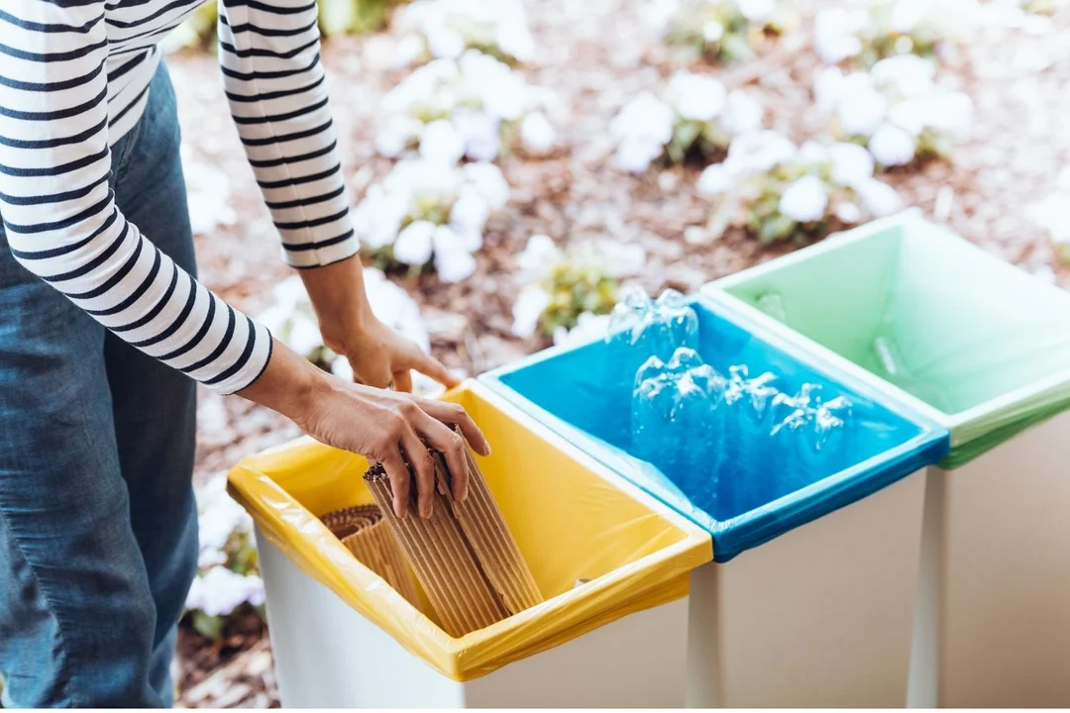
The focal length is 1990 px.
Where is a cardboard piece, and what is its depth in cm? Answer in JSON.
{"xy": [460, 553], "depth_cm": 150.5}
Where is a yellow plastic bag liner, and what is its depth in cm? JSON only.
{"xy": [537, 514], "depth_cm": 167.3}
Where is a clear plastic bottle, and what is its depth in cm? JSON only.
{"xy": [680, 420], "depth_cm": 166.7}
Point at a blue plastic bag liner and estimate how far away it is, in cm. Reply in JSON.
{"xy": [743, 448], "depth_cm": 171.8}
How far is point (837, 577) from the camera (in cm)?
159.3
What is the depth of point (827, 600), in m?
1.596
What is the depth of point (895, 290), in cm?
192.1
